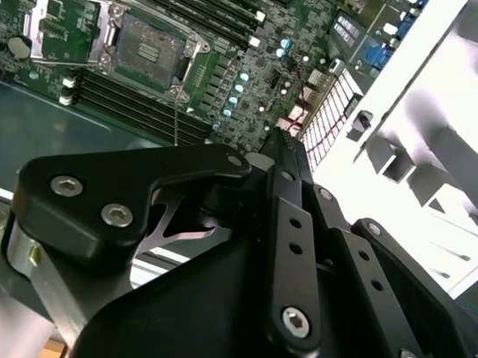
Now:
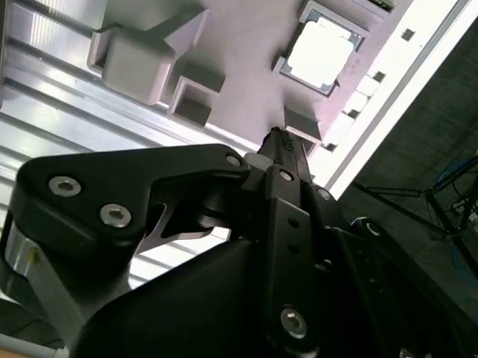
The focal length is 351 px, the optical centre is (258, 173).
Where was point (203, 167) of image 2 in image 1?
on the gripper
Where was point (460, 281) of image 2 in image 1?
out of view
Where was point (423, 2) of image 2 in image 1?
out of view
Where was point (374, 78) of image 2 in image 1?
out of view
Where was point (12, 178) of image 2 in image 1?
hidden
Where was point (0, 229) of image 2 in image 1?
hidden
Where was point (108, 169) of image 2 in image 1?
on the gripper
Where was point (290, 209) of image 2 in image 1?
on the gripper
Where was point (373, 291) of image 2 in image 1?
on the gripper
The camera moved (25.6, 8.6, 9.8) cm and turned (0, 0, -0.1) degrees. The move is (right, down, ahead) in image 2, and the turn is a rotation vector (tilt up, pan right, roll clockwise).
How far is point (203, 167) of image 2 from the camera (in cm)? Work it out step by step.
In image 1: it moves with the camera, so can't triangulate
Depth by eye ~ 10.6 cm
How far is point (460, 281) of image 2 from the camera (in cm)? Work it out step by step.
In image 1: out of view, so can't triangulate
Depth by eye ~ 161.2 cm
